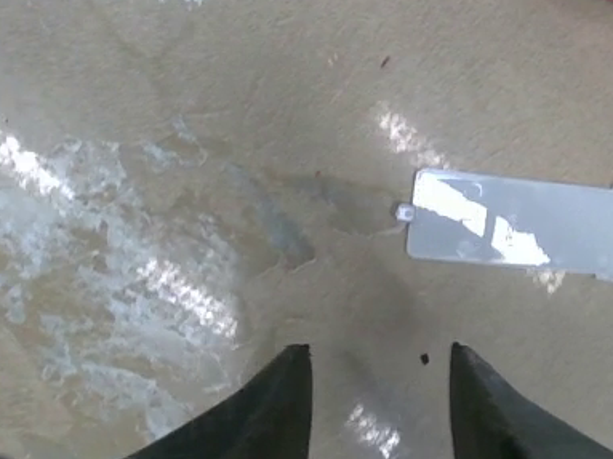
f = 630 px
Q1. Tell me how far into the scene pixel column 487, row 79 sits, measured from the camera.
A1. Approx. 159 mm

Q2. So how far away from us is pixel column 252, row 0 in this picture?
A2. Approx. 158 mm

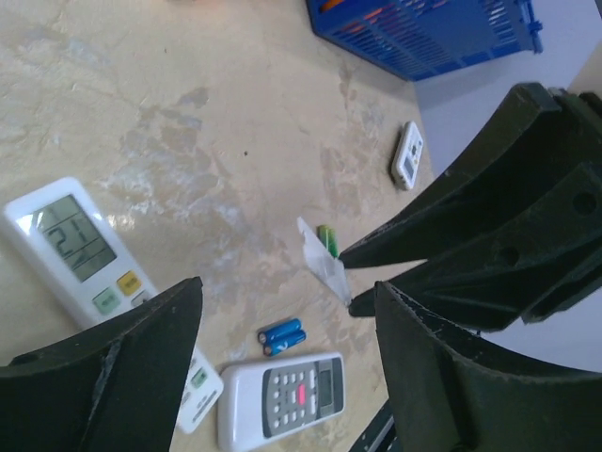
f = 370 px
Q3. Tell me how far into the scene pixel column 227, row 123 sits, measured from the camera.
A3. Approx. 290 mm

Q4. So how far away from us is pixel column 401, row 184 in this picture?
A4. Approx. 531 mm

